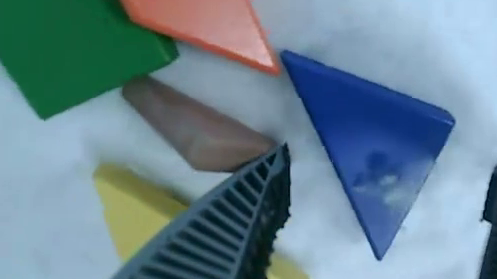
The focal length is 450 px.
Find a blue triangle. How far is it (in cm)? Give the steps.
Location: (383, 137)
Endpoints: (329, 156), (435, 106)
Size in pixels = sqrt((435 - 329)^2 + (156 - 106)^2) = 117 px
Physical size ≈ 3.0 cm
Depth = focal length * physical size / size in pixels = 450 * 3.0 / 117 = 11.5 cm
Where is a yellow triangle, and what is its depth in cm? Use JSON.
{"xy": [139, 207], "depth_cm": 11.6}
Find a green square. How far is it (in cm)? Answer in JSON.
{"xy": [70, 46], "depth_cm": 10.1}
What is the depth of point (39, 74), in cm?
10.3
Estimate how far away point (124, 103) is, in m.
0.116
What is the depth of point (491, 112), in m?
0.123
